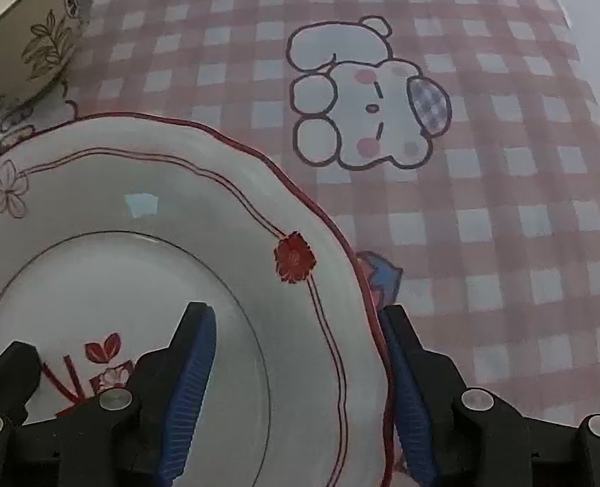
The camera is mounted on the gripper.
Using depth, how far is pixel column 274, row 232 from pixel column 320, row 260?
0.015 m.
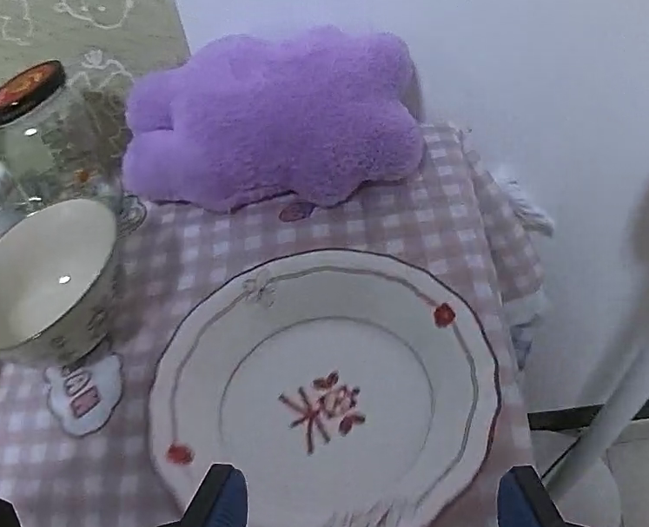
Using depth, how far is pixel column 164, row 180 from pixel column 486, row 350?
0.266 m.
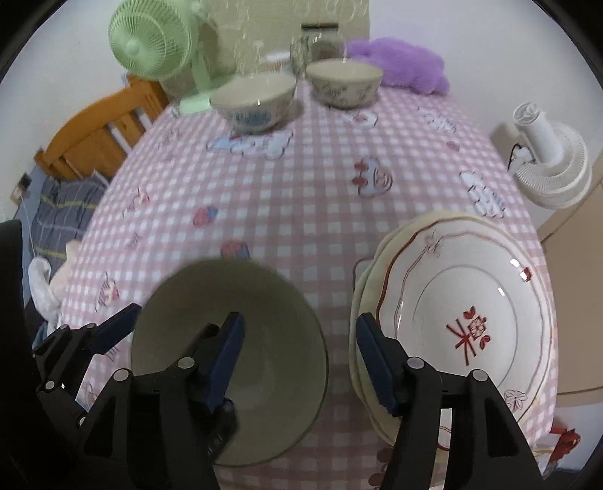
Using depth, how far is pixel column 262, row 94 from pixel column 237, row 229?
0.236 m.
